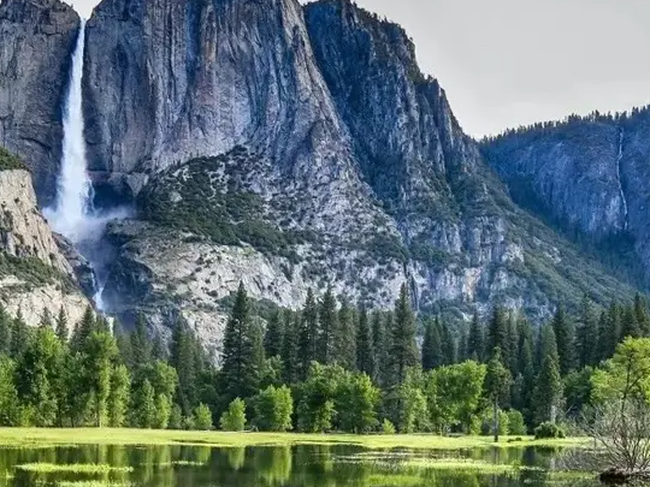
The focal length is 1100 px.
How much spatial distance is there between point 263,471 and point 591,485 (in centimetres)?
2003

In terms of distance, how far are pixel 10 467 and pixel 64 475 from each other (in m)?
6.49

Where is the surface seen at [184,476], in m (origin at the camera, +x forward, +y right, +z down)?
(63.41, -8.11, 13.50)

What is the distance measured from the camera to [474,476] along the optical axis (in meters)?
67.0

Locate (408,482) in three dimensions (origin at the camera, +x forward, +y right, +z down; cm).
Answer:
(6166, 462, 1331)

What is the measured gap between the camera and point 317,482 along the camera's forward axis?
6162 centimetres

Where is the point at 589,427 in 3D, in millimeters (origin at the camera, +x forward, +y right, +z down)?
(65869, 15500, 10830)

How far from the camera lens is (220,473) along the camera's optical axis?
6714cm

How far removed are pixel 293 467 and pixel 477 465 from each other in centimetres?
1295

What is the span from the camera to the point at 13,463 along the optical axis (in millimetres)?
68208

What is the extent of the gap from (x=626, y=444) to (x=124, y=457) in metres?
35.8

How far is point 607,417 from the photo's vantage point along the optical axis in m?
63.5

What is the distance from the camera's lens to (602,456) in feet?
217

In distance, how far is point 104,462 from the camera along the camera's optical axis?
7194 centimetres

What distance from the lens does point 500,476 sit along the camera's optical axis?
67.2 metres

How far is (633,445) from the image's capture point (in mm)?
61982
